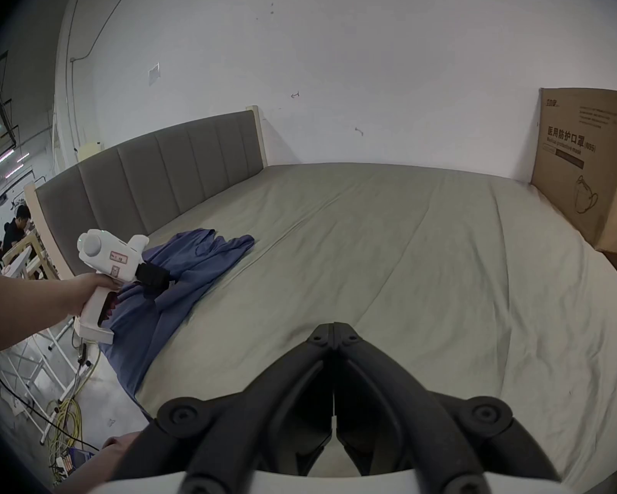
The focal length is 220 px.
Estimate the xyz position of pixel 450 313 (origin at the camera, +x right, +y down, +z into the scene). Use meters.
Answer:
(0.210, 0.103, 0.272)

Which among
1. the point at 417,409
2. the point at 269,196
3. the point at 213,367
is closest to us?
the point at 417,409

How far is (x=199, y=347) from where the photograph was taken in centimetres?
29.4

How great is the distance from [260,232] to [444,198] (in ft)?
1.86

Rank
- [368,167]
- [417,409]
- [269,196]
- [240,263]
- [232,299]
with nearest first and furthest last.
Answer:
[417,409] < [232,299] < [240,263] < [269,196] < [368,167]

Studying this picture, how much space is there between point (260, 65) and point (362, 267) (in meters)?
1.25

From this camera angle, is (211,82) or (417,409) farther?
(211,82)

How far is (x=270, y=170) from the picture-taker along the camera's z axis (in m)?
1.16

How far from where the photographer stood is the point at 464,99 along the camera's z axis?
25.41 inches

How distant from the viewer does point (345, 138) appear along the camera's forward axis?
101.3 cm

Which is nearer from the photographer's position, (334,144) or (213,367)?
(213,367)

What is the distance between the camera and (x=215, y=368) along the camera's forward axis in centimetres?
26.4

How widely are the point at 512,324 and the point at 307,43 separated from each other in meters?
1.32

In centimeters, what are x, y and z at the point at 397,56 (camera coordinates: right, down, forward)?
(37.6, -85.2, 66.7)

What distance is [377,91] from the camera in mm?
808

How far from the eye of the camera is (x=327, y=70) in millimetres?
837

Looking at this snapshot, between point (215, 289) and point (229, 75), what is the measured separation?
134.5cm

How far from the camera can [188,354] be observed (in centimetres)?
28.5

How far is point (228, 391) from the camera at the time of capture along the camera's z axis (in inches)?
9.18

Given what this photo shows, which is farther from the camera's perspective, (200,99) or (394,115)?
(200,99)

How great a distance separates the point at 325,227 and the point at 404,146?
70.9cm

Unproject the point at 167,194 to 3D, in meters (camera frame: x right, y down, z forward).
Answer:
(-0.557, -0.194, 0.734)

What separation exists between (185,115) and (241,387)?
1845 millimetres
